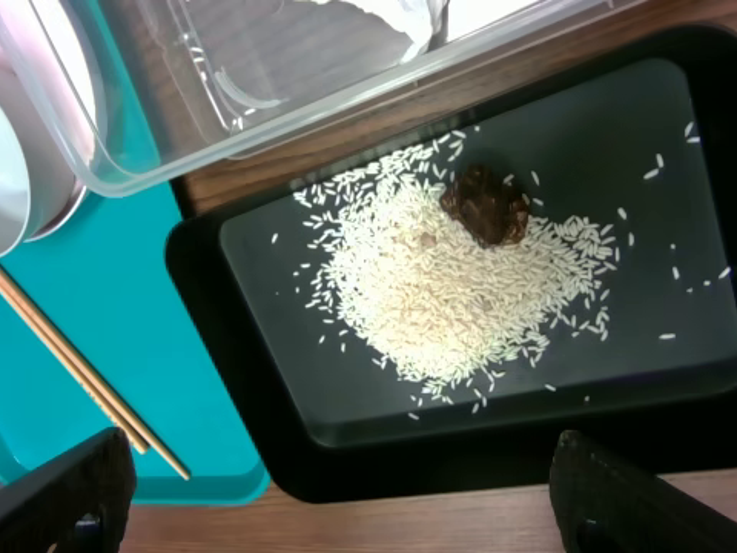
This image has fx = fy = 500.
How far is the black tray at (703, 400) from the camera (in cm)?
25.6
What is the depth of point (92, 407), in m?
0.398
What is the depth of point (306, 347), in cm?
31.4
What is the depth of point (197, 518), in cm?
41.0
